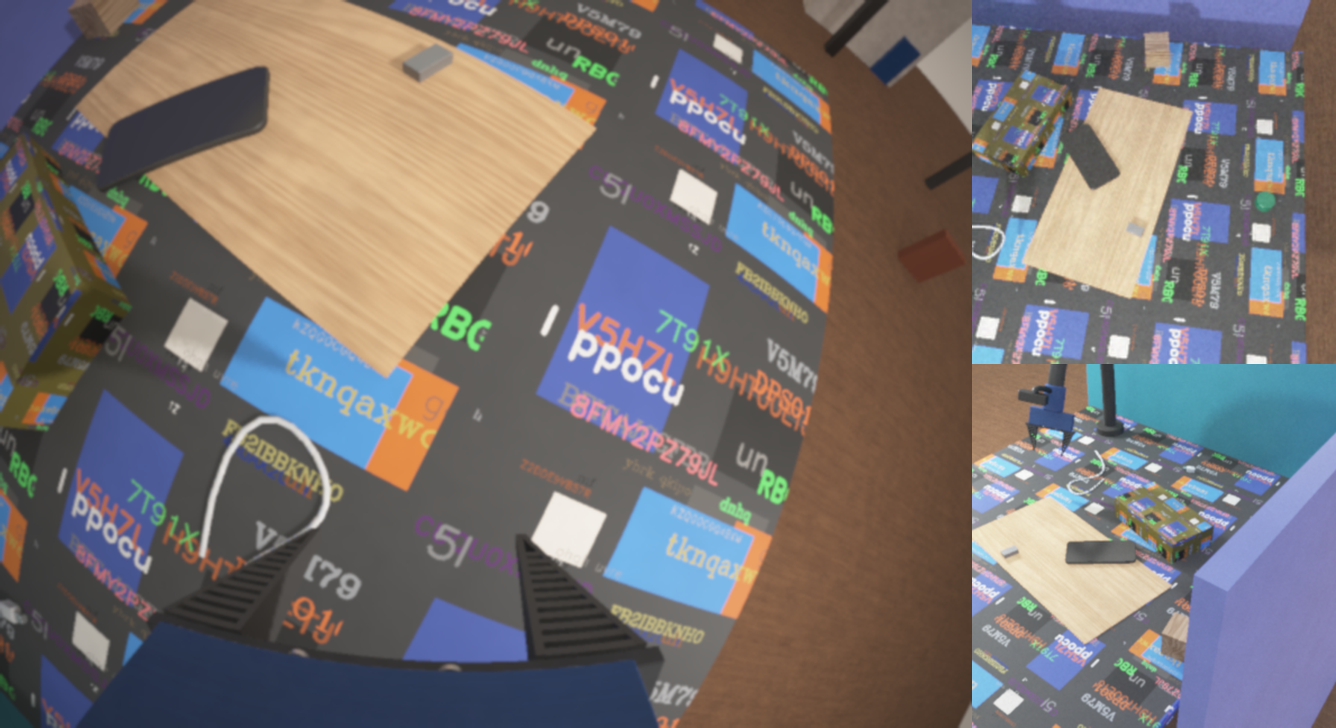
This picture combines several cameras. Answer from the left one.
From the viewpoint of this photo, the spot at (772, 660) is 84.8 centimetres away.
The photo places the block at (426, 62) at a depth of 26.7 centimetres.
Weighing the spot at (793, 605) against the spot at (202, 384) for camera distance, the nearer is the spot at (202, 384).
The distance separating the box at (47, 288) and the block at (426, 62) is roughly 30.5 centimetres.
The estimated depth of the phone at (185, 126) from the camera is 24.2 centimetres.
From the lens, the box at (47, 288) is about 16.6 centimetres away.
The distance between the camera and the spot at (87, 608) comes out to 18.2 centimetres.
For the spot at (805, 175) versus the spot at (743, 486), closer to the camera is the spot at (743, 486).
